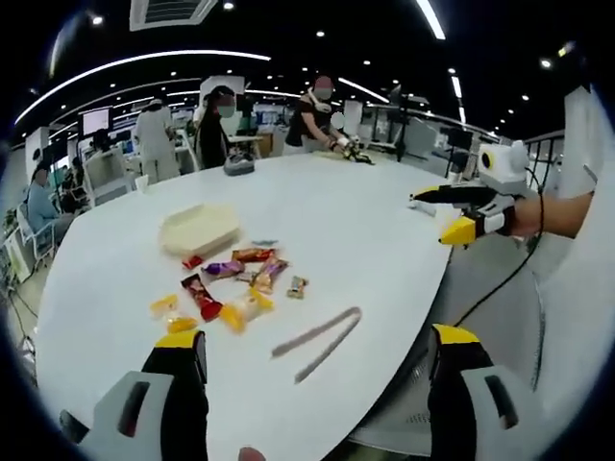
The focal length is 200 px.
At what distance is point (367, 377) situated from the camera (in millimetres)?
202

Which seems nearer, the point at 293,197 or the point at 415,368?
the point at 415,368

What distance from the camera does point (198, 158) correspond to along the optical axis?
113.2 cm

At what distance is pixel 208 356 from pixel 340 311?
20.3 cm

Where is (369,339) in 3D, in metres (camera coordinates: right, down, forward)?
(0.078, 0.144, 0.252)

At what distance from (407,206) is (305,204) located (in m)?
0.396

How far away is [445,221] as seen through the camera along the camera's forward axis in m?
0.636

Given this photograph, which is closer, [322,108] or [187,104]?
[322,108]

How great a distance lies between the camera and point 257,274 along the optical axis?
0.327 metres

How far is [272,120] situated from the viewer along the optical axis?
5.020 metres

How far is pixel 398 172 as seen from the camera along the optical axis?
1277 millimetres

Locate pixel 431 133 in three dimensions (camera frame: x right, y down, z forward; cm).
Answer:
(314.6, -274.8, 423.9)

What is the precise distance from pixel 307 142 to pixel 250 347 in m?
1.608

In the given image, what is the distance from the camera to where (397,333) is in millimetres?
260

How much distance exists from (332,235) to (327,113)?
1414 millimetres

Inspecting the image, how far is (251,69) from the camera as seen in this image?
3.841 meters

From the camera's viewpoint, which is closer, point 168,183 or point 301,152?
point 168,183

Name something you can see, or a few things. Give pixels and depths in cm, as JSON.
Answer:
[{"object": "big white table", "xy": [356, 221], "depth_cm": 56.1}, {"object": "shallow cream container", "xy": [200, 229], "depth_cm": 44.7}]
